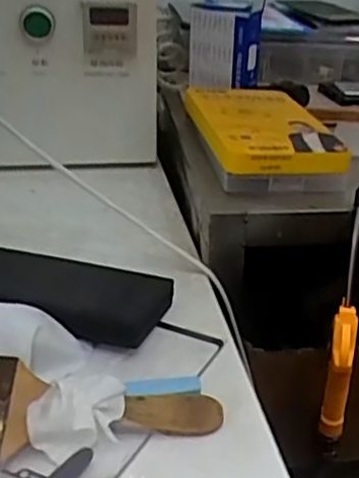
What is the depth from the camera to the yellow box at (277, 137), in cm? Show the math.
Edges: (183, 94), (348, 169)
Actual size across the line of sight ~ 16.3 cm
Size in the image = sqrt((348 - 183)**2 + (169 - 94)**2) = 181 px
Focal length ~ 670 px
Distance = focal length * actual size / size in the image = 670 * 16.3 / 181 = 60.3 cm
